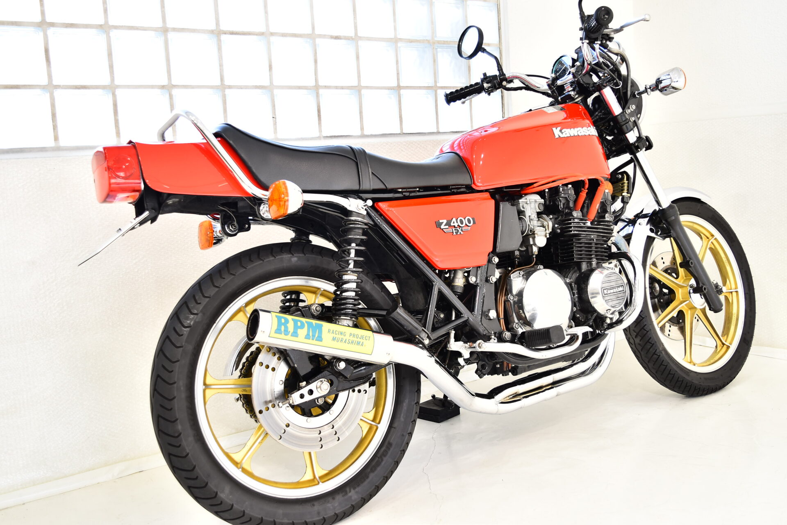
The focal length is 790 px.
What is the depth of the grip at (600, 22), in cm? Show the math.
Endpoints: (611, 9), (585, 35)
Physical span ≈ 9.6 cm
Apparent span = √((611 - 585)² + (35 - 9)²) = 37 px
Depth = focal length × physical span / apparent span = 790 × 9.6 / 37 = 205.0 cm
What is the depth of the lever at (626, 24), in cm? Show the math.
Endpoints: (604, 34), (650, 16)
Physical span ≈ 13.1 cm
Apparent span = √((650 - 604)² + (34 - 16)²) = 49 px
Depth = focal length × physical span / apparent span = 790 × 13.1 / 49 = 211.2 cm
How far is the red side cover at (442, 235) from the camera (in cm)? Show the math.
Endpoints: (379, 211), (494, 201)
Physical span ≈ 27.6 cm
Apparent span = √((494 - 379)² + (211 - 201)²) = 115 px
Depth = focal length × physical span / apparent span = 790 × 27.6 / 115 = 189.6 cm
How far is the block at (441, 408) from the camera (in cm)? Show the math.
Endpoints: (419, 408), (459, 408)
Physical span ≈ 12.6 cm
Apparent span = 459 - 419 = 40 px
Depth = focal length × physical span / apparent span = 790 × 12.6 / 40 = 248.8 cm
